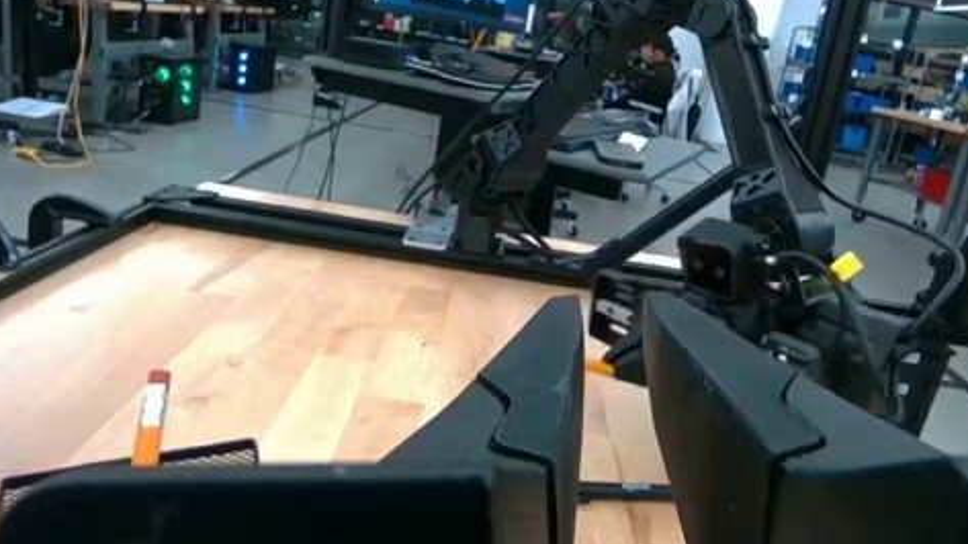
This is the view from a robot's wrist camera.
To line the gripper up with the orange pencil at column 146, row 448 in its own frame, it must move 4.0in down.
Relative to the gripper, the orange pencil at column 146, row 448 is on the left.
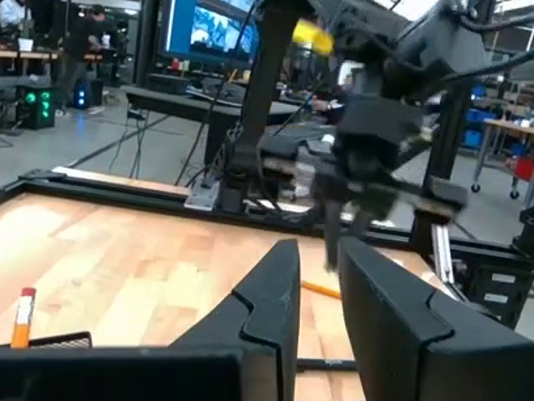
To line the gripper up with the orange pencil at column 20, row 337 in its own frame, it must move 4.0in down.
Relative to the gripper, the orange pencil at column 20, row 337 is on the left.
